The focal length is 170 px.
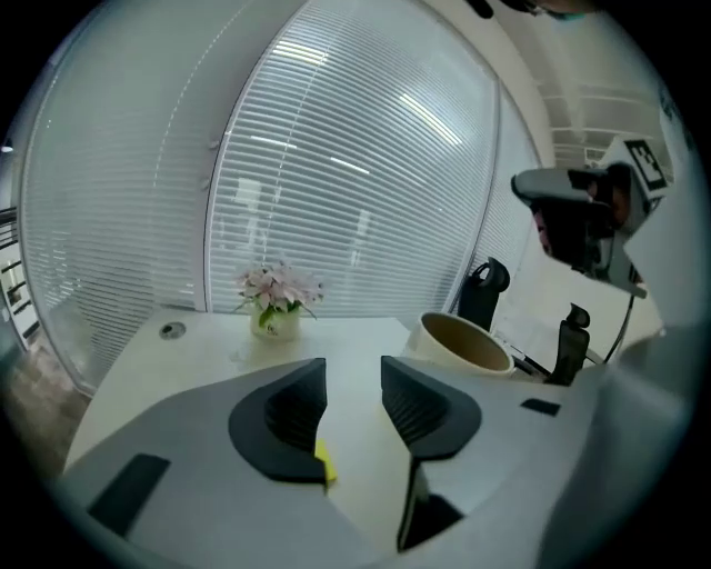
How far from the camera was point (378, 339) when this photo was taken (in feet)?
1.671

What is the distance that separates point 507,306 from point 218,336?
1.954m

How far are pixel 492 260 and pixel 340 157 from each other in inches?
32.54

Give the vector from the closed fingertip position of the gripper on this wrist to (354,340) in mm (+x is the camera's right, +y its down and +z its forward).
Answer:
(-9, 121, 366)

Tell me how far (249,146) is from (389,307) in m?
0.700

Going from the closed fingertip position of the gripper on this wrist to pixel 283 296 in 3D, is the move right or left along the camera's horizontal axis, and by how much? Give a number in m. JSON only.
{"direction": "left", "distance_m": 0.149}

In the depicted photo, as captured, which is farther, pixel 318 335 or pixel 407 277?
pixel 407 277

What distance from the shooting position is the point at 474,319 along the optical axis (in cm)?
77.2

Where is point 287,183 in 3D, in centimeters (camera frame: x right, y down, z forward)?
(-17.1, -24.6, 36.9)

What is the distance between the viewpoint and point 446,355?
19.3 centimetres

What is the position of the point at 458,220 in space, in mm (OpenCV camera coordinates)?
(475, -282, 676)

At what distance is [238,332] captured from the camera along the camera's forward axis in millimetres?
363

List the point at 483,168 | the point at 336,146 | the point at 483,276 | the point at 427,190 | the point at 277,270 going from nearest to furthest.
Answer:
1. the point at 277,270
2. the point at 336,146
3. the point at 427,190
4. the point at 483,168
5. the point at 483,276

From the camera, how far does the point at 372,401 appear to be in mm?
292

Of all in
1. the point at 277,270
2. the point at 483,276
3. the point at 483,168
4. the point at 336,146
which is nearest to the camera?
the point at 277,270

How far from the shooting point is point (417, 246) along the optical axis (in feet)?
2.053

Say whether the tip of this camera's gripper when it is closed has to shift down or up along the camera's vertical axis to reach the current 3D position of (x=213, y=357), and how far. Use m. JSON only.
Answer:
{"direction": "down", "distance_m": 0.105}

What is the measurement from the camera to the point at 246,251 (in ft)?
1.265

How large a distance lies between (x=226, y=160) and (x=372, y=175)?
395 millimetres

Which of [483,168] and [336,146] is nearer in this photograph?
[336,146]

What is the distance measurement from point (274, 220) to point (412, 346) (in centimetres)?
41.8

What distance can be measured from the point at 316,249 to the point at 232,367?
0.355m

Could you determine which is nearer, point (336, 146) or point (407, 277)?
point (336, 146)

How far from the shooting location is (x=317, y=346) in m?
0.411

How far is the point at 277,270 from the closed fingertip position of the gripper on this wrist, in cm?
29.0

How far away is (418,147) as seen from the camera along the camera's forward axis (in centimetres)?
46.7

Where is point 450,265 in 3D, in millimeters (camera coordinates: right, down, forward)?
(474, -82, 765)
